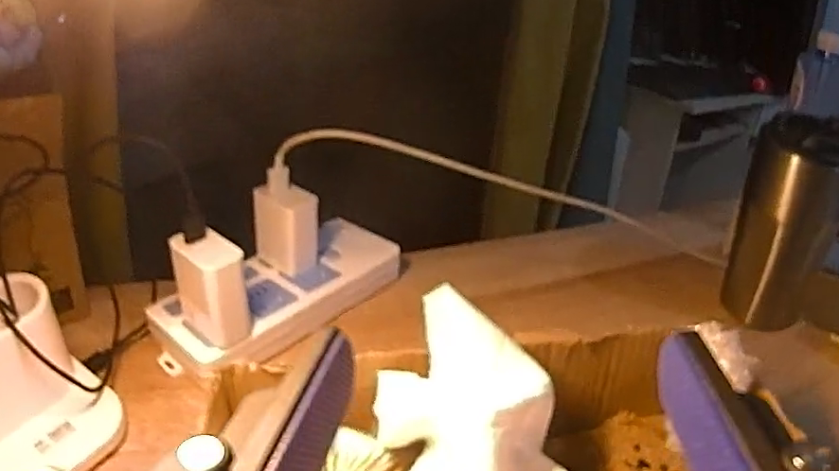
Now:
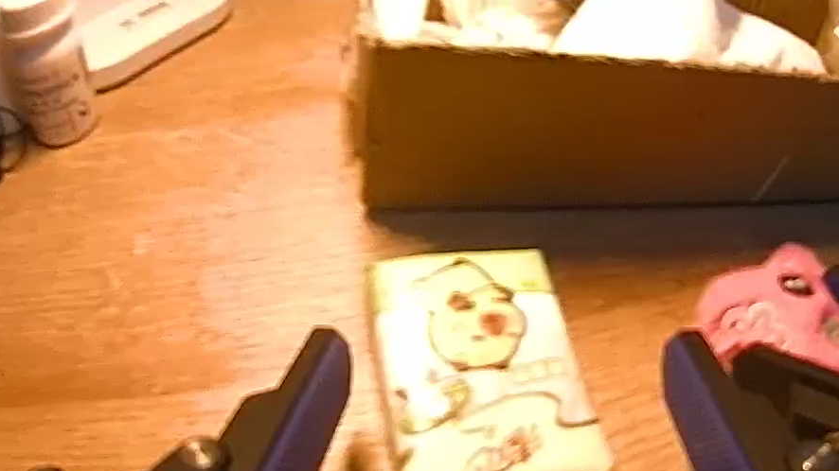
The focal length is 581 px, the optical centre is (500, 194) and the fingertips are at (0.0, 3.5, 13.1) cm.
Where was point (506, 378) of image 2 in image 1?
out of view
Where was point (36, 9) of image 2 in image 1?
out of view
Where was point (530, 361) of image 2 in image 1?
out of view
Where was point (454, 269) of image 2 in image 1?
out of view
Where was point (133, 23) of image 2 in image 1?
[46, 444]
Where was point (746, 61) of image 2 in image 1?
out of view
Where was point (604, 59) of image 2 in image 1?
out of view
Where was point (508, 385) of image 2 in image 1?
out of view
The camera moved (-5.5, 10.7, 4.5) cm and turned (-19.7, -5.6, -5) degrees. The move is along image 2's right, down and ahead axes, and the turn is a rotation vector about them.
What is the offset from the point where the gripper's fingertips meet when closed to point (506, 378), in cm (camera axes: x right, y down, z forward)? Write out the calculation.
Match in image 1: out of view, so can't triangulate
Depth by eye ~ 12.1 cm
Right of the camera ~ 0.1 cm
Down from the camera ~ 4.0 cm
Offset = (right, down, depth) - fingertips = (0.1, 4.0, 12.1) - (0.0, 3.5, 13.1) = (0.1, 0.5, -1.0) cm
Between the fingers? yes
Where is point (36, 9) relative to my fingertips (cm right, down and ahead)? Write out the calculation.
Match in image 1: out of view, so can't triangulate
Depth by eye ~ 13.9 cm
Right of the camera ~ -15.4 cm
Down from the camera ~ -6.1 cm
Offset = (right, down, depth) - fingertips = (-15.4, -6.1, 13.9) - (0.0, 3.5, 13.1) = (-15.4, -9.6, 0.8) cm
Between the fingers? no
